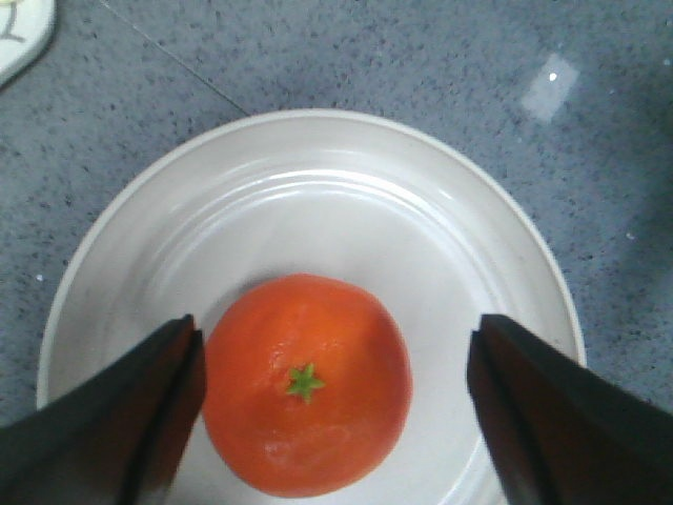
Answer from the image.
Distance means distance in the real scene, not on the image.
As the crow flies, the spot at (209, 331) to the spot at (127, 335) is 3.0 cm.
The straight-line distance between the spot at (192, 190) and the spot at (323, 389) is 9.3 cm.
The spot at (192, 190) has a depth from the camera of 19.6 cm.
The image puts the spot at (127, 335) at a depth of 19.3 cm.
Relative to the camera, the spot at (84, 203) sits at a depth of 20.5 cm.
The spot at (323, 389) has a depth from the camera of 14.8 cm.
